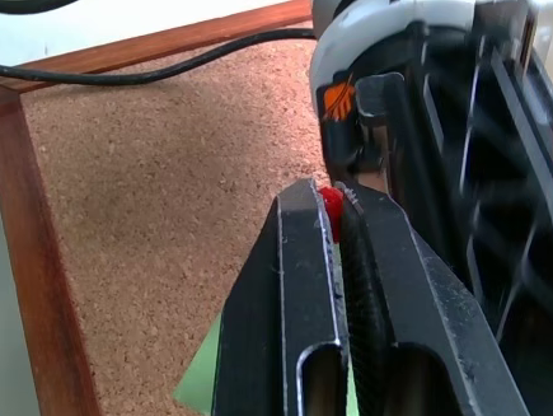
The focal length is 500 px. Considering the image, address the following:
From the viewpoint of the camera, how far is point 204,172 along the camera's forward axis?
218 mm

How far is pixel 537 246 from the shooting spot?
0.083m

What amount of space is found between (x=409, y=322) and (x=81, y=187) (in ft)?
0.583

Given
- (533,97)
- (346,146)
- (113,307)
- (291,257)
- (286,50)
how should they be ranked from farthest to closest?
(286,50)
(113,307)
(346,146)
(533,97)
(291,257)

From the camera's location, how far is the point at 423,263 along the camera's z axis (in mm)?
70

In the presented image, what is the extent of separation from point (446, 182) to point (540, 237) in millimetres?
20

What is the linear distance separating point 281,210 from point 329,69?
7.4 cm

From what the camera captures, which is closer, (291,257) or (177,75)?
(291,257)

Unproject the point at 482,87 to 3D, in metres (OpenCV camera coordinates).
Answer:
(0.043, -0.025, 0.104)

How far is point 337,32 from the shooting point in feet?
0.442

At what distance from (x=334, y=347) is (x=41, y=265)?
0.157 meters

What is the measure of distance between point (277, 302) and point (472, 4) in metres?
0.097

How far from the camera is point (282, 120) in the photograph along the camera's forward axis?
0.781 feet

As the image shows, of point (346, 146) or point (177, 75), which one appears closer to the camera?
point (346, 146)

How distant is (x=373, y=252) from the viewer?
71 millimetres

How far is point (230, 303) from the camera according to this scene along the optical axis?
0.067 meters

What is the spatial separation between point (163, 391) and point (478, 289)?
0.382 feet

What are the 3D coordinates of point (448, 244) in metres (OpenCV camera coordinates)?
(0.032, 0.007, 0.093)

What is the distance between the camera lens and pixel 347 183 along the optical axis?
0.088m

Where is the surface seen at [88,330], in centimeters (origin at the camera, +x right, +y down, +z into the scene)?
(-6.5, 4.2, 17.5)

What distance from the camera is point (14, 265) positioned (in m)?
0.184

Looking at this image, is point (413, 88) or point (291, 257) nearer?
point (291, 257)

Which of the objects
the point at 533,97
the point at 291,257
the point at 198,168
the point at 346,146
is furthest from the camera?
the point at 198,168
